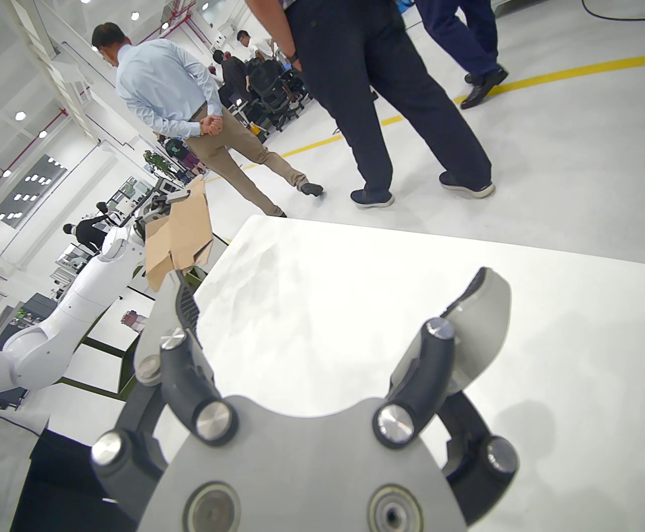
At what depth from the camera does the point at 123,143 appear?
16.650ft

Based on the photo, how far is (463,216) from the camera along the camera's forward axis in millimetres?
1061

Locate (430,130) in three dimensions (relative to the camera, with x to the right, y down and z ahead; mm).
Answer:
(470, -502, 952)

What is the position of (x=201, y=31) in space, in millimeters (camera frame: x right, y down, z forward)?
(-2827, -5474, 5523)

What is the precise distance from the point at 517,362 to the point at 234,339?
482 mm

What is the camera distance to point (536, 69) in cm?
129.9

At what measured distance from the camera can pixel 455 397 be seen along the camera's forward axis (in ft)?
0.251

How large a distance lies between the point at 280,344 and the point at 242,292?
22.2cm

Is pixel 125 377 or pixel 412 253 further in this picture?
pixel 125 377

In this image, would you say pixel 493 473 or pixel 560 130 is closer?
pixel 493 473

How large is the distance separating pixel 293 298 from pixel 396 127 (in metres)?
1.969

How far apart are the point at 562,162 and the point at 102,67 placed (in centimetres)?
637.0

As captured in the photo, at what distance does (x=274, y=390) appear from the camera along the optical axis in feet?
1.214

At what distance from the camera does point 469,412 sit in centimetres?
7.2

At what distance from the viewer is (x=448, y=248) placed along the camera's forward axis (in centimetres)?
32.3

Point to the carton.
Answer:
(179, 235)

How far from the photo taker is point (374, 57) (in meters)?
0.838

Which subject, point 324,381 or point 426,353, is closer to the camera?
point 426,353
